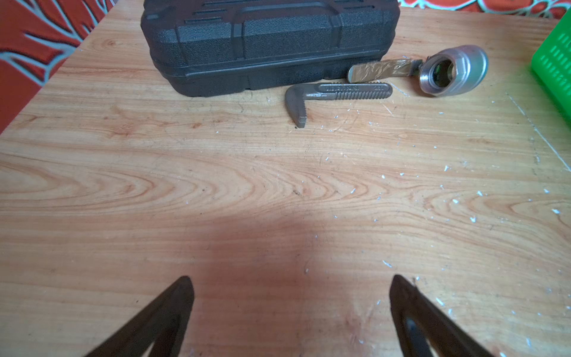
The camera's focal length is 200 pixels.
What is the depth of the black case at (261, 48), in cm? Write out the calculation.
Actual size ≈ 22.8 cm
Edges: (149, 48), (388, 48)
Size in the image = 388 - 149 = 239 px
Distance = focal length × actual size / size in the image = 200 × 22.8 / 239 = 19.1 cm
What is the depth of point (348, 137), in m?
0.203
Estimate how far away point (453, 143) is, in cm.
20.6
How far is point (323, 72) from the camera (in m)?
0.222
